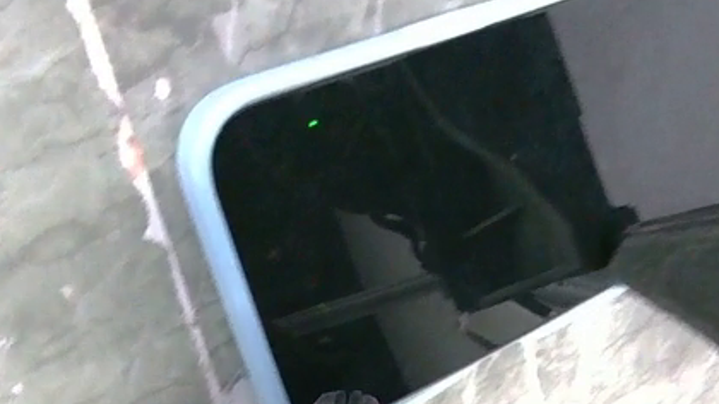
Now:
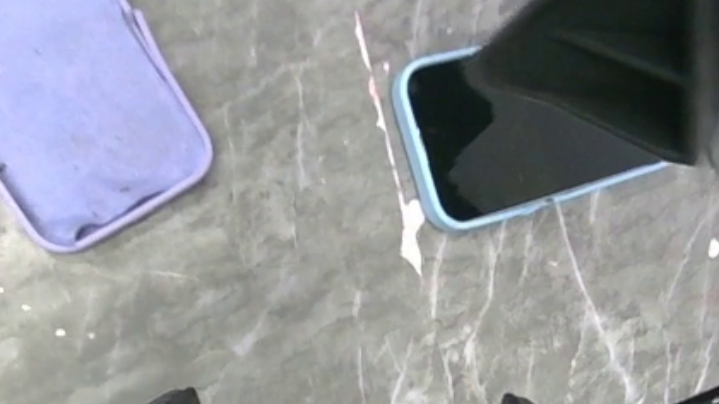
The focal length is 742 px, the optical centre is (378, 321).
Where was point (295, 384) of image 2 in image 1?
out of view
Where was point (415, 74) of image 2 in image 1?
[233, 123]
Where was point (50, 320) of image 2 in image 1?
out of view
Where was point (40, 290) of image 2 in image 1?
out of view
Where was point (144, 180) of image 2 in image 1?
out of view
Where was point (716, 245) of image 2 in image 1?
out of view
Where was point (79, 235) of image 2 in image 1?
out of view
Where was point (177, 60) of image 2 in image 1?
out of view
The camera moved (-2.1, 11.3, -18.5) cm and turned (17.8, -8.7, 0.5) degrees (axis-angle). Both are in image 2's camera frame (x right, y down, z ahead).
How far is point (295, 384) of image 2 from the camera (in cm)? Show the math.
Match in image 1: out of view, so can't triangulate
Depth: about 31.2 cm
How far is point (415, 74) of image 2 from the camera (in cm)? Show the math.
Match in image 1: (233, 123)
Lens distortion: small
Corrected for the turn = (233, 123) rotated by (-17.8, 8.7, -0.5) degrees = (350, 361)
Shift in y = 361 - 74 = 287 px
Pixels from centre = 361 - 321 = 40 px
Depth = (focal length * move down - pixels from centre * move ahead) / shift = (742 * 11.3 - 40 * (-18.5)) / 287 = (8384.6 - (-740)) / 287 = 9124.6 / 287 = 31.8 cm
